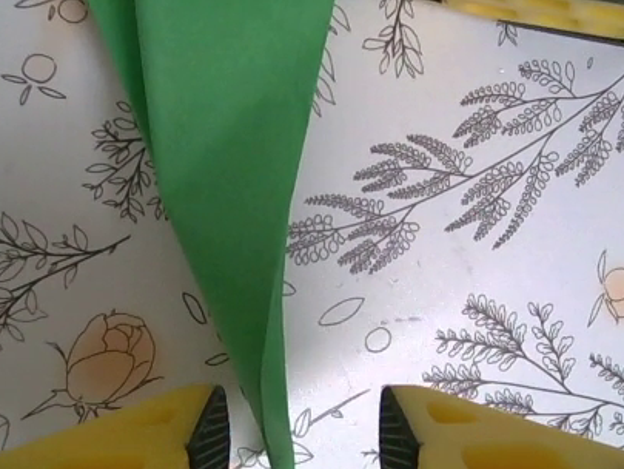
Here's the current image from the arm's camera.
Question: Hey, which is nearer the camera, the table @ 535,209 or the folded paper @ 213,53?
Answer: The folded paper.

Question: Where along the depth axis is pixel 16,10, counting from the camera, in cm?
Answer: About 10.7 cm.

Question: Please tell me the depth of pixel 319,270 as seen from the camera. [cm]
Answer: About 13.2 cm.

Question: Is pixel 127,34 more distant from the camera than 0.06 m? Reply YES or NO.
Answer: YES.

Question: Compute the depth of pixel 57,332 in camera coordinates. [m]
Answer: About 0.115 m.

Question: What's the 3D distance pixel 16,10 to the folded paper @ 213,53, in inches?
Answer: About 1.5 in.

